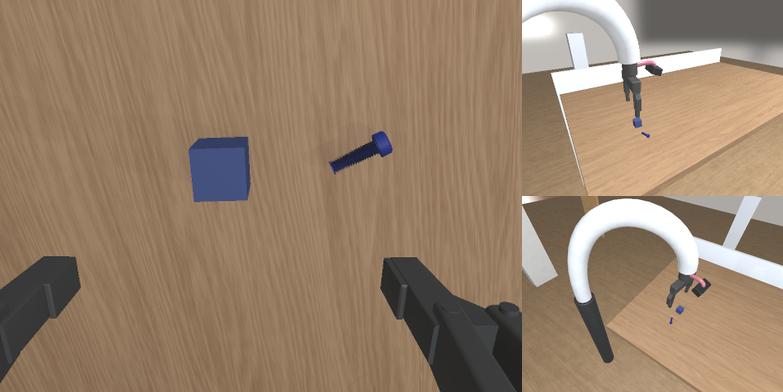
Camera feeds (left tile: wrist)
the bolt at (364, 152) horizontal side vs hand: right
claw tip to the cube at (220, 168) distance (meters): 0.063
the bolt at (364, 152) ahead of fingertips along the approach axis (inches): 2.9
